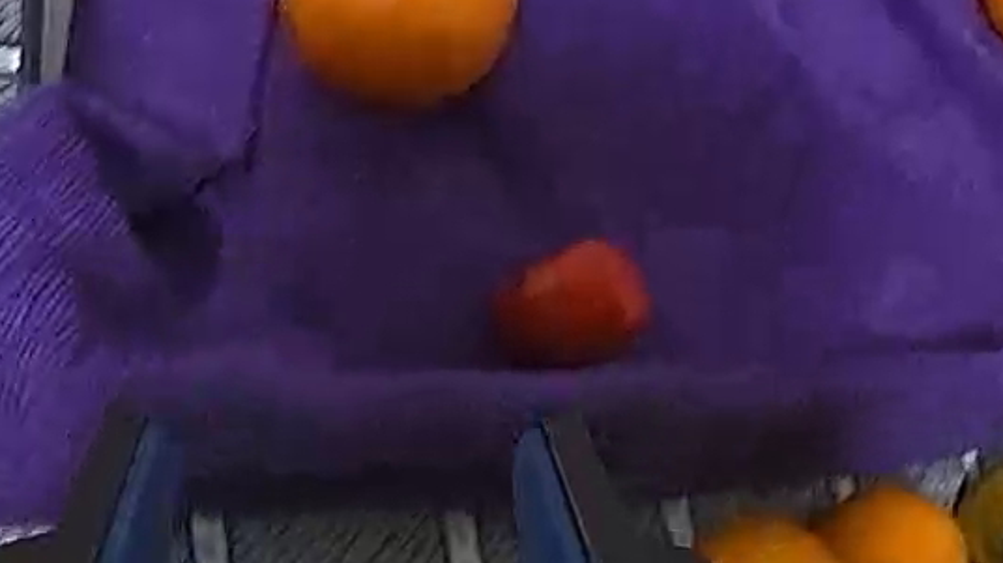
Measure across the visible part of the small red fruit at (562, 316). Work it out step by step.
Real span ≈ 2.6 cm
Edges: (503, 346), (642, 277)
Apparent span = √((642 − 503)² + (346 − 277)²) = 155 px
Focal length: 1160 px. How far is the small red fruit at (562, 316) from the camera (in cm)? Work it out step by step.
Distance from the camera = focal length × real span / apparent span = 1160 × 2.6 / 155 = 19.5 cm
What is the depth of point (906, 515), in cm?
18.3
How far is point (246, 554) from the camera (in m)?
0.169
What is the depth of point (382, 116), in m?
0.209
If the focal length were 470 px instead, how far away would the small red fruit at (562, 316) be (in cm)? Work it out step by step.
Distance from the camera = focal length × real span / apparent span = 470 × 2.6 / 155 = 7.9 cm
